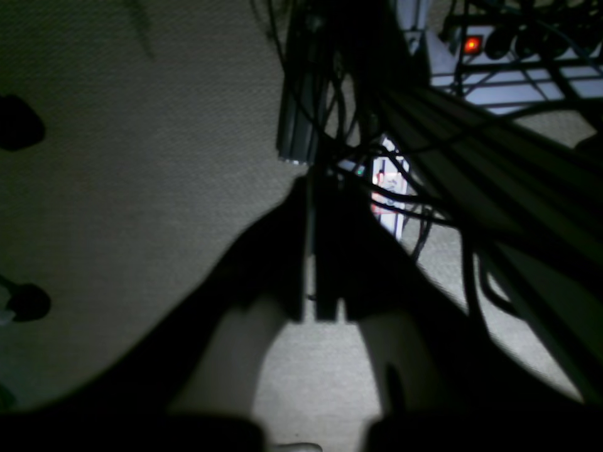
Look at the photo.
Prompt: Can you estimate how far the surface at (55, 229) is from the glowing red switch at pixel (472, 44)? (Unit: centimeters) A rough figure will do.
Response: 83 centimeters

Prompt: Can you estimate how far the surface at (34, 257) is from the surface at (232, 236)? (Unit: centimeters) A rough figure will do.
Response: 44 centimeters

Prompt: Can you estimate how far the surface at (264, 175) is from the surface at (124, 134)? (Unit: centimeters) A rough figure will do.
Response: 26 centimeters

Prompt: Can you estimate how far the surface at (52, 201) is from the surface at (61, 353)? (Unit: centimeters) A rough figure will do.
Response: 43 centimeters

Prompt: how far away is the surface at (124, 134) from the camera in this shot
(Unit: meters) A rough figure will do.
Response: 0.64 meters

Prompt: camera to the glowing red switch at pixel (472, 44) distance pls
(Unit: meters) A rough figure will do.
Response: 0.46 meters

